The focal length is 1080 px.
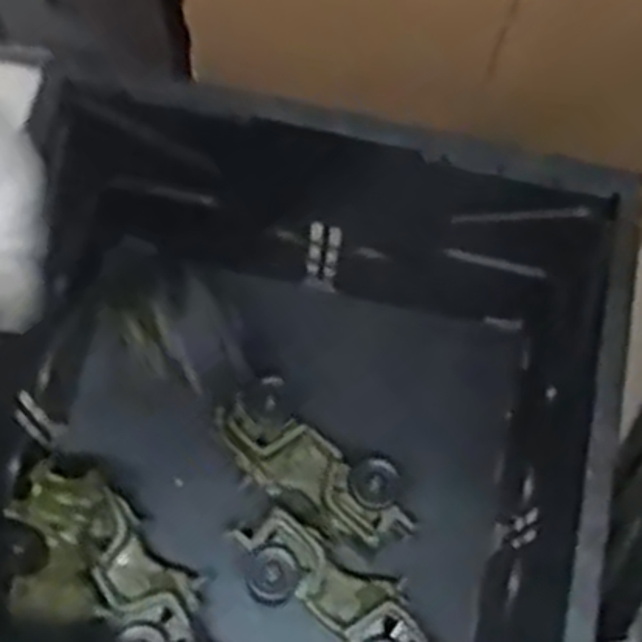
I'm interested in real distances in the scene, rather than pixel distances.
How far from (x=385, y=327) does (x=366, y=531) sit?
0.220m

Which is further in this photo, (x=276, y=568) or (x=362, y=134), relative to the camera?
(x=276, y=568)

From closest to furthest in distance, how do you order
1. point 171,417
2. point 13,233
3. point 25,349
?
point 13,233 → point 25,349 → point 171,417

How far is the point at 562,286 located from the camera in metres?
0.926

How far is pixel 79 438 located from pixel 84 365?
67mm

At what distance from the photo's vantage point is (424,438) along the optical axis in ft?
3.302

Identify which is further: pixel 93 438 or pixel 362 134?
pixel 93 438

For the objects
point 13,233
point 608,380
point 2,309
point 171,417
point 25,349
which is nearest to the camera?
point 13,233

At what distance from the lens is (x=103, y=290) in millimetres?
1008

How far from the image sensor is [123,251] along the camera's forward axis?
104.8 cm

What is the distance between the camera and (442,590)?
960 mm

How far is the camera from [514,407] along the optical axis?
1.012 m

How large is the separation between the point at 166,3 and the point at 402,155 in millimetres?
306

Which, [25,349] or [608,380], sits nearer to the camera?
[608,380]

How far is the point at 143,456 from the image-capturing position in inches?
38.38

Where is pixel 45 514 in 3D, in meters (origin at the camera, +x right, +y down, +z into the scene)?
(-0.205, 0.144, 0.804)

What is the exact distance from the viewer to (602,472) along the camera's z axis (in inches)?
27.32

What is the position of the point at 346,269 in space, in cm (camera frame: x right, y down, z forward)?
(2.4, -4.9, 101.9)

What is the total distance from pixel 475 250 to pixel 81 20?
0.466 metres

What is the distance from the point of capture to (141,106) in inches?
30.38

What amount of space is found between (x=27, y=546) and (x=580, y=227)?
0.481 meters

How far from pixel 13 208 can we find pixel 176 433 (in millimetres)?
521

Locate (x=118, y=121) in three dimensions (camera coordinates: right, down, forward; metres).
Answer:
(-0.154, -0.151, 0.813)
